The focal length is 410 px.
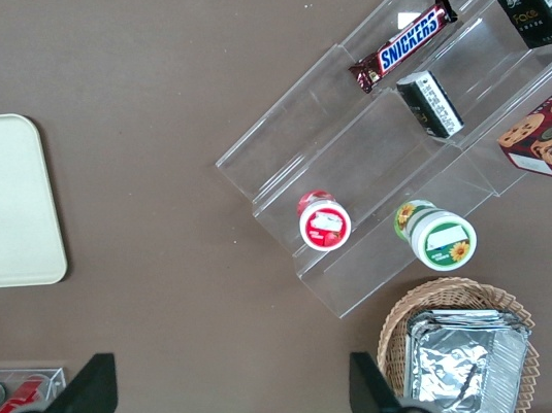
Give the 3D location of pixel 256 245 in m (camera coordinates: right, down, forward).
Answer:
(-0.030, 0.060, 0.622)

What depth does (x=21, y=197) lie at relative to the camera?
0.598 meters

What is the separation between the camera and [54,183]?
0.594 m

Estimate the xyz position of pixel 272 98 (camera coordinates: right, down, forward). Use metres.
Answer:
(-0.004, -0.149, 0.568)

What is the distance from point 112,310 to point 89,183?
20.8cm

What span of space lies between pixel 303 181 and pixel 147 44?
281 millimetres

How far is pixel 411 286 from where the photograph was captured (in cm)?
64.8

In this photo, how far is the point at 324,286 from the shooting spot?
61.6 cm

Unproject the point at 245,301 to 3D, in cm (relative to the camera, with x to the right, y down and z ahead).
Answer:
(-4.9, 15.0, 64.3)

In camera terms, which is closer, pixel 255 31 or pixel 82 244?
pixel 255 31

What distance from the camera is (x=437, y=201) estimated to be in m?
0.577

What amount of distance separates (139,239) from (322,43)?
384 mm

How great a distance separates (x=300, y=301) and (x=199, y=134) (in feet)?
0.983

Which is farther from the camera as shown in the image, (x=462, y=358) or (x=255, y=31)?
(x=462, y=358)

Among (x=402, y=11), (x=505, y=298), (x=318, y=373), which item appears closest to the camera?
(x=402, y=11)

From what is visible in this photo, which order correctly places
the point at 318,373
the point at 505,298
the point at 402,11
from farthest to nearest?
the point at 318,373 → the point at 505,298 → the point at 402,11

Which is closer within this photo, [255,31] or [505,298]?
[255,31]

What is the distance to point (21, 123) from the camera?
0.565 m

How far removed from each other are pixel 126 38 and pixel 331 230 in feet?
1.259

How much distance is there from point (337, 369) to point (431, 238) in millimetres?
386

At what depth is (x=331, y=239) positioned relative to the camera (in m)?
0.400

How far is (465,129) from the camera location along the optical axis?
1.808 ft

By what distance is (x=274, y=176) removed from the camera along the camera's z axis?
1.941ft
